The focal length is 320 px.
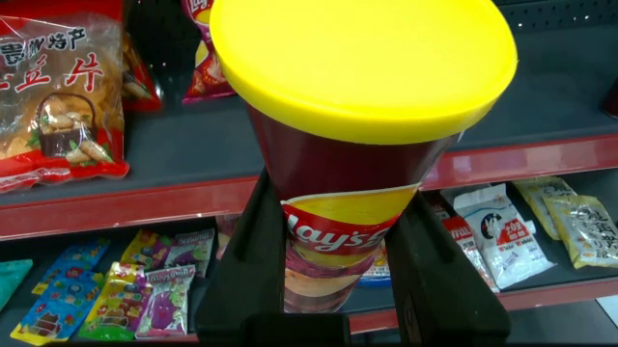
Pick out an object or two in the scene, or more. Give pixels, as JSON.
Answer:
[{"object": "held maroon can", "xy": [352, 231]}]

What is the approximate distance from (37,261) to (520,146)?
3.291 ft

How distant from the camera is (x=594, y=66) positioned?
0.451m

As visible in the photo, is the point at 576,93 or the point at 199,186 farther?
the point at 576,93

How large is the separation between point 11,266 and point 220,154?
75.0 centimetres

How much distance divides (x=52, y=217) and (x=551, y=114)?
0.574 metres

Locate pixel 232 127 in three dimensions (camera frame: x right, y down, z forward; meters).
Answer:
(-0.100, -0.064, 0.397)

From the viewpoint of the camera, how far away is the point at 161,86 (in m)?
0.494

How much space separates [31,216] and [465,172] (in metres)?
0.461

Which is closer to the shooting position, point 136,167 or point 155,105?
point 136,167

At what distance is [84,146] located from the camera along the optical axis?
13.01 inches

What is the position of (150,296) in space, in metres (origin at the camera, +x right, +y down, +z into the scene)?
(-0.337, 0.249, 0.648)

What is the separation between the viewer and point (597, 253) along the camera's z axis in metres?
0.665

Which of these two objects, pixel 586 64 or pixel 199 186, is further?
pixel 586 64

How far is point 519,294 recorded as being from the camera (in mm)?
645

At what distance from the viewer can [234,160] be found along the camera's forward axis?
34.2cm

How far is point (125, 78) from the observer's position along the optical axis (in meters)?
0.428

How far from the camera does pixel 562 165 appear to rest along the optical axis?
33.1 cm
